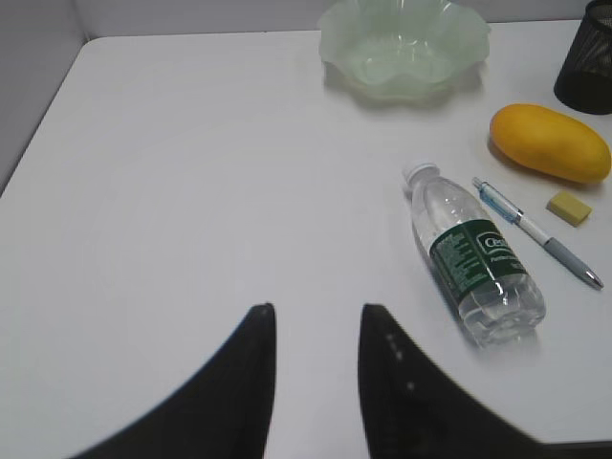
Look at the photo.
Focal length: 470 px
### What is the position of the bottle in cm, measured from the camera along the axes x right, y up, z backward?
(13.8, -6.2, -34.0)

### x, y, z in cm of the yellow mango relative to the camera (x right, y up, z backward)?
(22.7, 7.1, -45.4)

